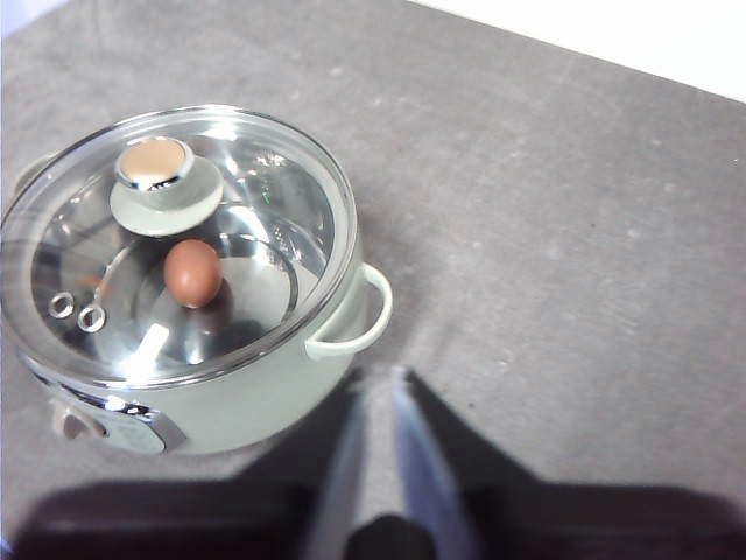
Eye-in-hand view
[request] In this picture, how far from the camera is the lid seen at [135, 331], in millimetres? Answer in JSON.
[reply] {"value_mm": 426}
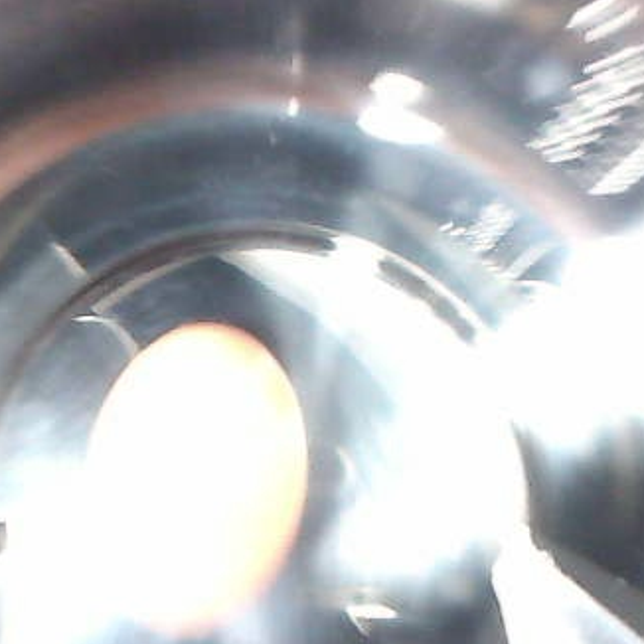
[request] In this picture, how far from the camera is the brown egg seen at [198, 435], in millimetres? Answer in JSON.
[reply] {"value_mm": 159}
